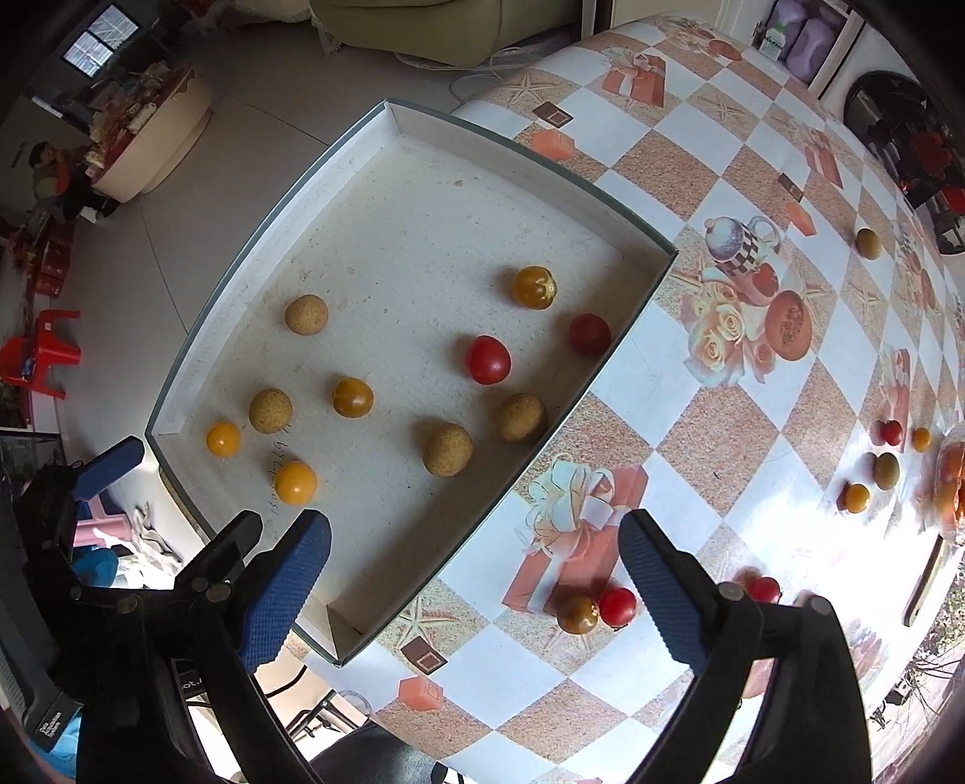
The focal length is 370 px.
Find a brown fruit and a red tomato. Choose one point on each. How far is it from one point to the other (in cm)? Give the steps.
Brown fruit: at (520, 417), depth ≈ 16.6 cm
Red tomato: at (487, 357), depth ≈ 17.6 cm
Offset across the image ≈ 3.2 cm
Depth offset = 17.6 - 16.6 = 1.0 cm
Straight-line distance = √(offset across the image² + depth offset²) = √(3.2² + 1.0²) = 3.4 cm
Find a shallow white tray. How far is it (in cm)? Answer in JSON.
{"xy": [410, 227], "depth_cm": 20.5}
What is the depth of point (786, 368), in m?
0.173
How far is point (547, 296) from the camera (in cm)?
17.8
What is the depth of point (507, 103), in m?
0.205
